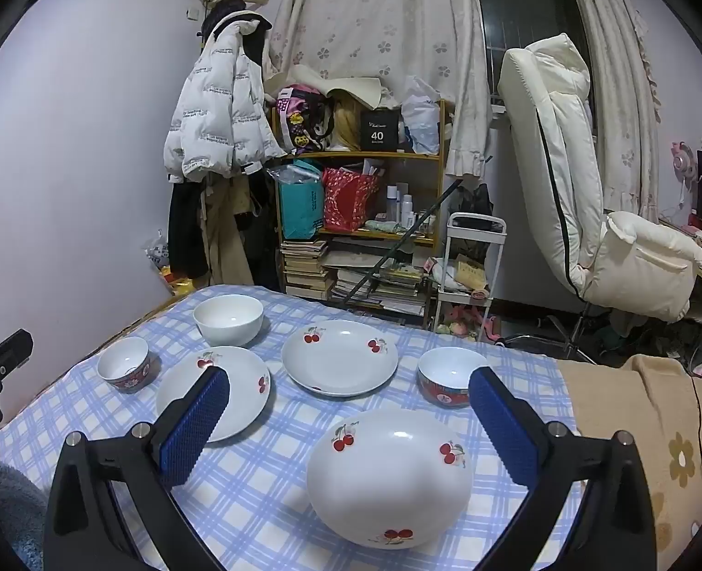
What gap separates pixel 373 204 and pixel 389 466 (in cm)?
104.0

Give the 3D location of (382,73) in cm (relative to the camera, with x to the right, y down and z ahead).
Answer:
(14.3, -94.2, 100.1)

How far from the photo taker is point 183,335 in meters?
0.493

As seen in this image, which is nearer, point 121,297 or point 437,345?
point 437,345

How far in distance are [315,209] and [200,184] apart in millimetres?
511

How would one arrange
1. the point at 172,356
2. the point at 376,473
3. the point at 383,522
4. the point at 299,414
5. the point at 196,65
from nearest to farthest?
the point at 383,522 < the point at 376,473 < the point at 299,414 < the point at 172,356 < the point at 196,65

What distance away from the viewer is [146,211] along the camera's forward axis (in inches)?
42.00

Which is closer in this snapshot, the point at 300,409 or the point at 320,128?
the point at 300,409

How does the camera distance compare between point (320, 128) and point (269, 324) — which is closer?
point (269, 324)

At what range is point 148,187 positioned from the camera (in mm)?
1042

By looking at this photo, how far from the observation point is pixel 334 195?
1.086m

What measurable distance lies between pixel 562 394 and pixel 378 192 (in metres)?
1.020

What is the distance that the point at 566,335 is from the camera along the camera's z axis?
3.042 feet

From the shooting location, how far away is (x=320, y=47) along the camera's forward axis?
1.009m

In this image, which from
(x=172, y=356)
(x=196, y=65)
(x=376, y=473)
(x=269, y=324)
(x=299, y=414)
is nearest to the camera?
(x=376, y=473)

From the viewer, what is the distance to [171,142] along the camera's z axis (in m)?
0.799

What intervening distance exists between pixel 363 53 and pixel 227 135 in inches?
28.81

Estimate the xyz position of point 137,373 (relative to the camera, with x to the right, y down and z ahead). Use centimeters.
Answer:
(-34.0, 13.9, 34.1)

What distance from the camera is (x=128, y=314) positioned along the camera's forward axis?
3.523 ft

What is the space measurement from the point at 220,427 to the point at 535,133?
894 mm

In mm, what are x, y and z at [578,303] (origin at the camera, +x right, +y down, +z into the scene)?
(1206, 96, 1146)

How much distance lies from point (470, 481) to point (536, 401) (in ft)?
0.640

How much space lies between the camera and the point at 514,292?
1281 mm
